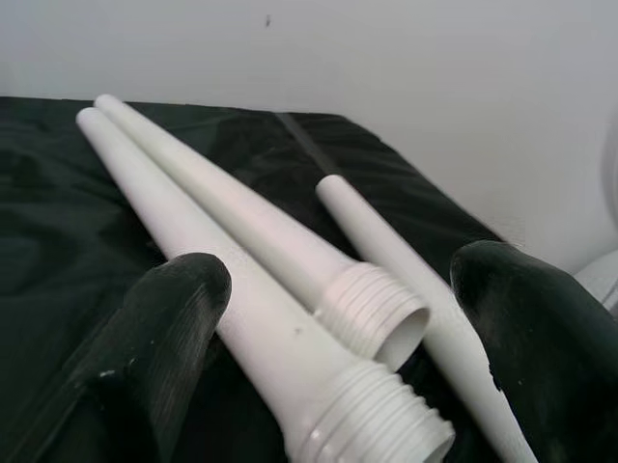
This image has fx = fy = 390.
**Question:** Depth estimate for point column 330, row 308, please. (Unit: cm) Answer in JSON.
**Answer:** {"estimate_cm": 15.3}

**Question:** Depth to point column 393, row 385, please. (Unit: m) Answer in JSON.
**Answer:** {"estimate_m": 0.122}

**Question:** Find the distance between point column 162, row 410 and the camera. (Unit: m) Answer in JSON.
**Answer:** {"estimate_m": 0.064}

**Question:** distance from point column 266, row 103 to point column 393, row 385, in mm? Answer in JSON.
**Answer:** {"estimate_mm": 437}

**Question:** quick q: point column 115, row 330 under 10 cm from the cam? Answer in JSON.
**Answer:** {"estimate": true}

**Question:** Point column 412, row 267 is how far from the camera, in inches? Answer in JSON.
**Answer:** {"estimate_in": 8.2}

